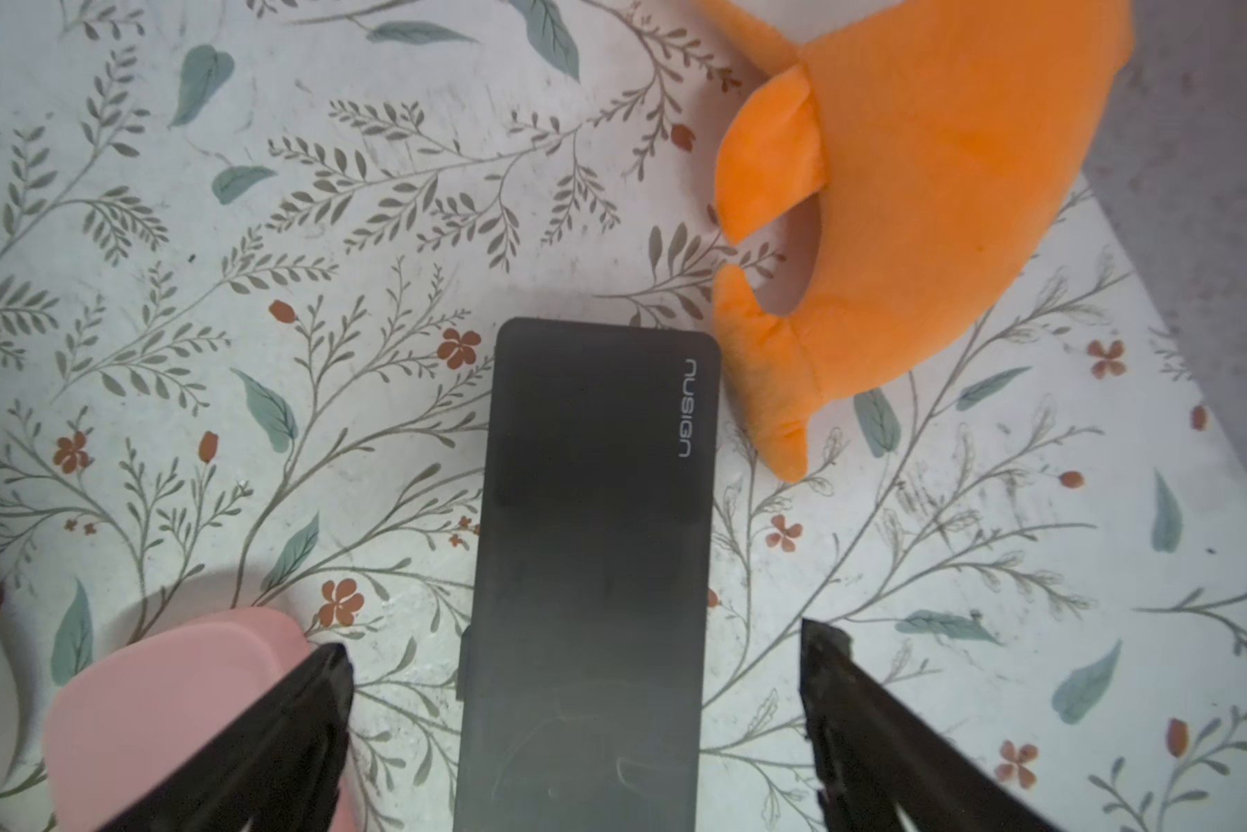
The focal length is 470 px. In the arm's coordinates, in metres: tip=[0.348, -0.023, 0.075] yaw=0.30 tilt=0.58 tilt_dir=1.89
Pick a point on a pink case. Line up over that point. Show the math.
Pink case: at (131, 717)
Spot straight below the gripper: (580, 609)
Gap right in the image ~ -0.146 m
Gap up in the image ~ -0.039 m
Image right, in the arm's axes = (cos(yaw), sin(yaw)) = (cos(0.30), sin(0.30)) = (0.955, 0.296)
Image up, in the arm's axes = (-sin(yaw), cos(yaw)) = (-0.296, 0.955)
Move = gap right * image right + gap up * image up = -0.146 * (0.955, 0.296) + (-0.039) * (-0.296, 0.955) = (-0.128, -0.080) m
New position = tip + move = (0.348, -0.023) + (-0.128, -0.080) = (0.220, -0.103) m
Length of the move = sqrt((-0.128)**2 + (-0.080)**2) = 0.151 m
Already lined up (within 0.02 m)? 0.151 >= 0.02, so no
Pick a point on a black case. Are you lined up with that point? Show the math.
Black case: at (579, 686)
Spot straight below the gripper: (580, 609)
Gap right in the image ~ 0.000 m
Gap up in the image ~ -0.021 m
Image right, in the arm's axes = (cos(yaw), sin(yaw)) = (cos(0.30), sin(0.30)) = (0.955, 0.296)
Image up, in the arm's axes = (-sin(yaw), cos(yaw)) = (-0.296, 0.955)
Move = gap right * image right + gap up * image up = 0.000 * (0.955, 0.296) + (-0.021) * (-0.296, 0.955) = (0.006, -0.020) m
New position = tip + move = (0.348, -0.023) + (0.006, -0.020) = (0.354, -0.043) m
Length of the move = sqrt(0.006**2 + (-0.020)**2) = 0.021 m
Lined up (within 0.02 m)? 0.021 >= 0.02, so no
